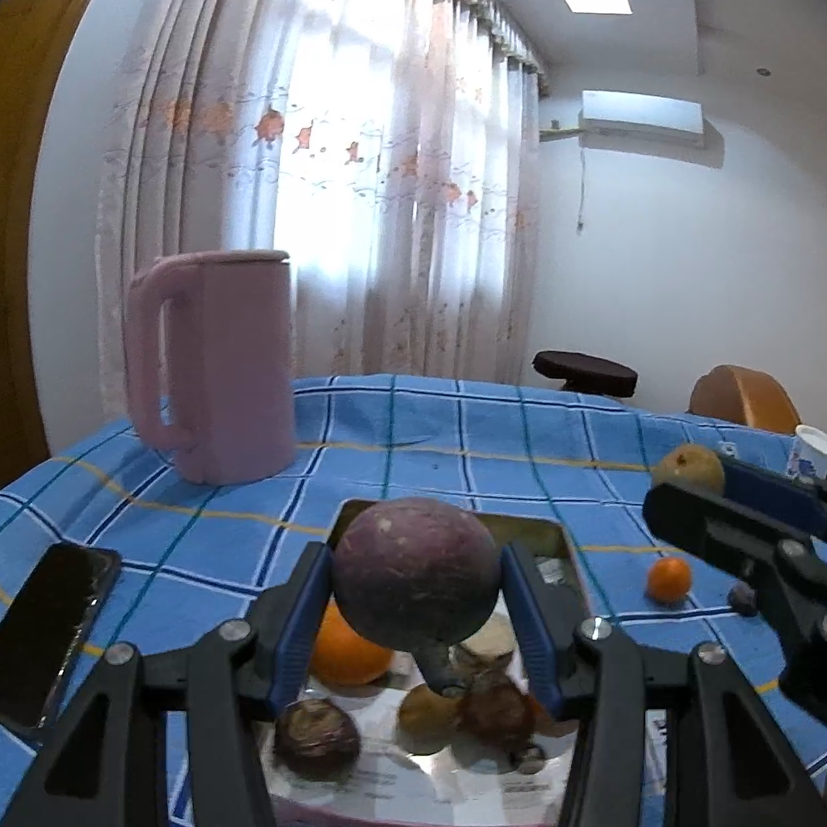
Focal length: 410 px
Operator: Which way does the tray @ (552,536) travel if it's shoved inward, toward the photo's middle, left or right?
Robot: Left
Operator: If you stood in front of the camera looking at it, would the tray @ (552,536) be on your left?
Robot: Yes
